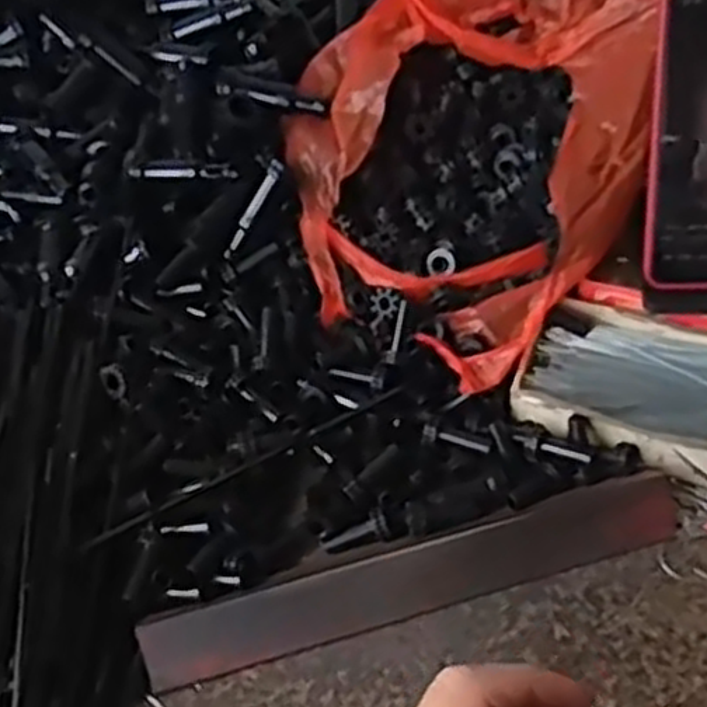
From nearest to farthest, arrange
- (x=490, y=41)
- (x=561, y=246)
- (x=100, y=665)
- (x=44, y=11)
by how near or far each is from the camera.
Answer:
(x=100, y=665) < (x=561, y=246) < (x=490, y=41) < (x=44, y=11)

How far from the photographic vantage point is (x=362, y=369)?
572 millimetres

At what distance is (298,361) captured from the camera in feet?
1.882

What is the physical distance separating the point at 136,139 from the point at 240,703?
0.370 meters

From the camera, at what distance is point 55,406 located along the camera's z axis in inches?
21.25

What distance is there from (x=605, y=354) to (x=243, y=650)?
0.889ft

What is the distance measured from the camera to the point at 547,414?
548mm

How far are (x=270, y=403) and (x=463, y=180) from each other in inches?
7.69

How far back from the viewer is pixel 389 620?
499 mm

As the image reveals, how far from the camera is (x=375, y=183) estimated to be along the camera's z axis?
2.057ft

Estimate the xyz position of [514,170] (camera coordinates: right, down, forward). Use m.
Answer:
(0.102, -0.113, 0.631)

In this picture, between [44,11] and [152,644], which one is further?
[44,11]

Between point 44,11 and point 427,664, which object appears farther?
point 44,11

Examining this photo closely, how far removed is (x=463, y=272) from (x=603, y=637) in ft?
0.748

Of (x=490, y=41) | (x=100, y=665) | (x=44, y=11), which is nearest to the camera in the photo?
(x=100, y=665)

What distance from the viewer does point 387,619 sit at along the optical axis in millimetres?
499

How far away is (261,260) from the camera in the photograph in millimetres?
621

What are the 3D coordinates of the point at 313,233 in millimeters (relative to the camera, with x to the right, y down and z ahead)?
(-23, -71, 613)

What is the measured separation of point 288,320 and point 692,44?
0.866 feet

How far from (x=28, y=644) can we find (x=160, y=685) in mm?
67

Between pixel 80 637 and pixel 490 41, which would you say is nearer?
pixel 80 637

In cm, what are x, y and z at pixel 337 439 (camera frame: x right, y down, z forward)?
(-0.9, 4.9, 55.0)

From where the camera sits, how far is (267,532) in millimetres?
529
